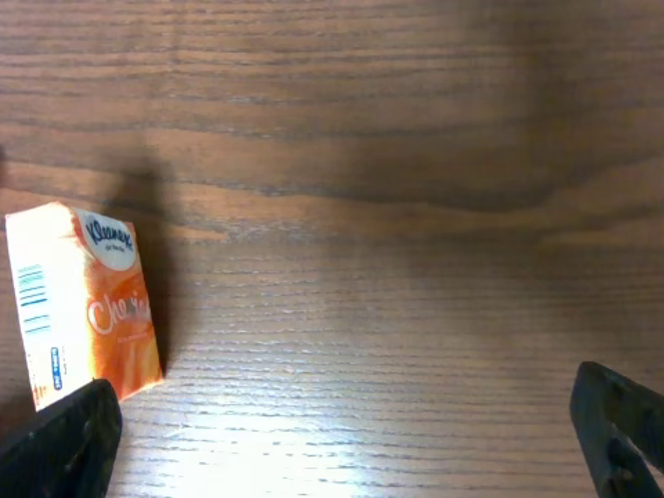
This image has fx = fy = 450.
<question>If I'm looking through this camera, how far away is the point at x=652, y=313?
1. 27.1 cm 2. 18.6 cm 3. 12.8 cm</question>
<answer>2.</answer>
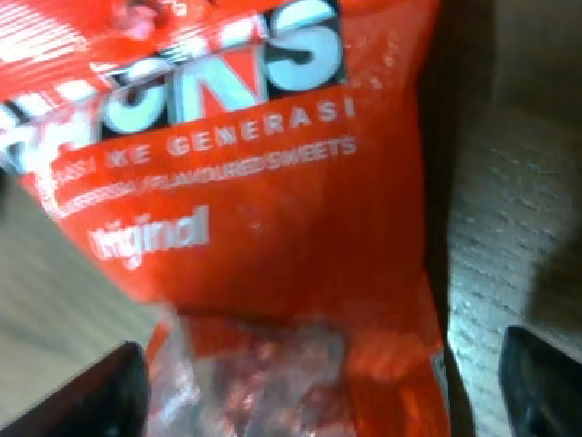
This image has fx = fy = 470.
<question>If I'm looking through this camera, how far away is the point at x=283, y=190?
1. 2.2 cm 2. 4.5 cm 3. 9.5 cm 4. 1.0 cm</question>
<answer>3.</answer>
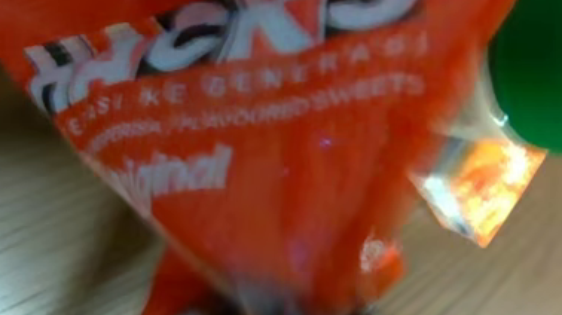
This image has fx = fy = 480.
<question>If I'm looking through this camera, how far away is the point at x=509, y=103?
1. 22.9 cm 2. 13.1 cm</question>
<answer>2.</answer>
